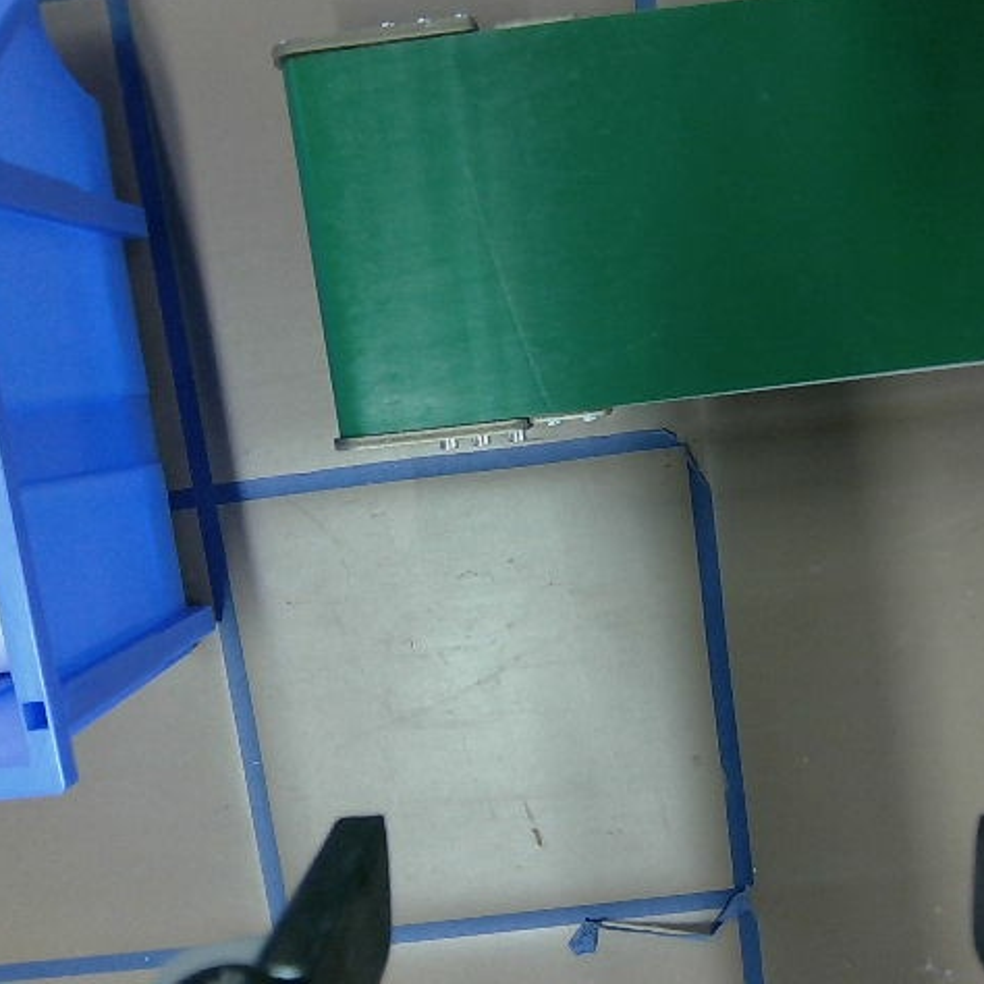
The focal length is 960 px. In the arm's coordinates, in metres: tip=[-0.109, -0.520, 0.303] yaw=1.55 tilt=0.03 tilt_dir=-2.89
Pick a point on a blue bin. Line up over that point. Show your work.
Blue bin: at (63, 619)
Going straight down, the gripper lands at: (651, 552)
Gap right in the picture ≈ -0.227 m
Gap up in the picture ≈ -0.005 m
Picture right, in the arm's axes = (cos(yaw), sin(yaw)) = (cos(1.55), sin(1.55)) = (0.021, 1.000)
Picture up, in the arm's axes = (-sin(yaw), cos(yaw)) = (-1.000, 0.021)
Move = gap right × picture right + gap up × picture up = -0.227 × (0.021, 1.000) + (-0.005) × (-1.000, 0.021) = (0.000, -0.227) m
New position = tip + move = (-0.109, -0.520) + (0.000, -0.227) = (-0.109, -0.747) m
Distance to move = √(0.000² + (-0.227)²) = 0.227 m
Lined up before the move (within 0.02 m)? 0.227 ≥ 0.02, so no
